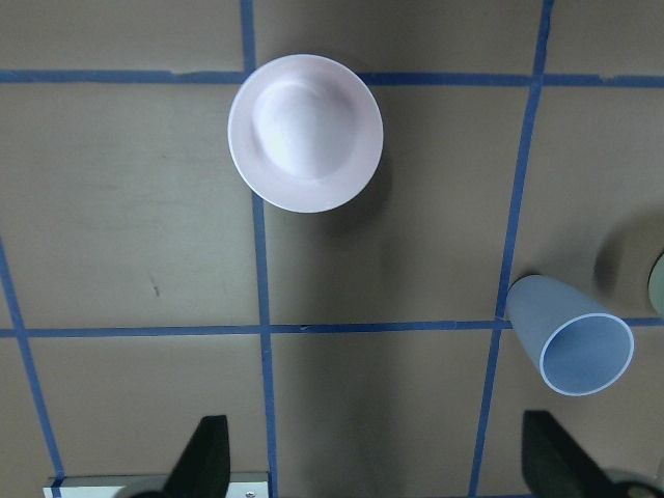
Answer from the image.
Q: hey which is further back, pixel (417, 59) or pixel (478, 251)
A: pixel (478, 251)
Q: So how far is pixel (417, 59) from pixel (515, 162)?
A: 0.127m
Q: Which one's further back, pixel (12, 469) or pixel (590, 88)?
A: pixel (12, 469)
Q: Work out how far pixel (515, 162) is from the camera's viewpoint.
A: 0.432m
Q: Can you tell how far pixel (66, 125) is from the camera?
A: 0.400m
Q: Where along the depth axis is pixel (50, 88), counting from the camera?
A: 0.389m
